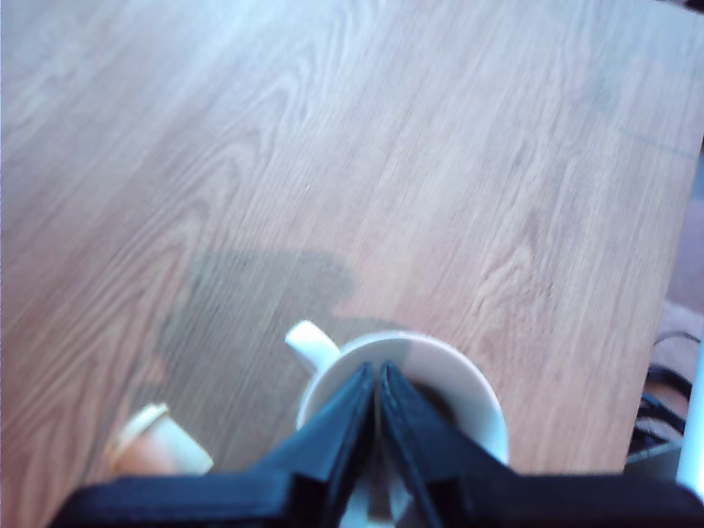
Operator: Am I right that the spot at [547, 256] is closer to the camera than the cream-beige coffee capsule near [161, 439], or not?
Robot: no
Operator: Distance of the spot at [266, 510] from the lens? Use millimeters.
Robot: 54mm
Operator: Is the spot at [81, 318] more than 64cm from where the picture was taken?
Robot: no
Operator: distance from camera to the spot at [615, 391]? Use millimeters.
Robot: 278mm
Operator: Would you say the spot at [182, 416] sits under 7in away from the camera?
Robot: no
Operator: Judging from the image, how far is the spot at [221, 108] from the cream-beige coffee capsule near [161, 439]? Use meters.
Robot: 0.223m
